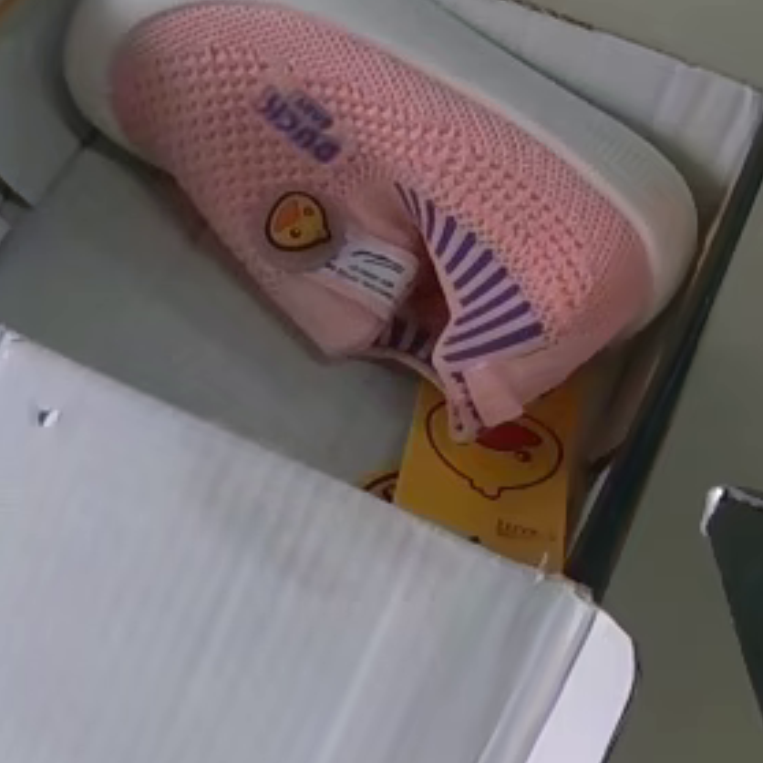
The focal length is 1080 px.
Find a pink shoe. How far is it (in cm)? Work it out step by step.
Location: (458, 222)
Opposite edges: (276, 298), (458, 22)
Apparent size = √((458 − 276)² + (298 − 22)²) = 331 px
Real size ≈ 7.5 cm
Depth = focal length × real size / apparent size = 1080 × 7.5 / 331 = 24.5 cm
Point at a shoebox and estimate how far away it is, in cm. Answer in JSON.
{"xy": [280, 742], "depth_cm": 17.5}
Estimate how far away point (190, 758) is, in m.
0.178
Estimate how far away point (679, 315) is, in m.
0.222
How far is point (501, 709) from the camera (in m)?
0.167
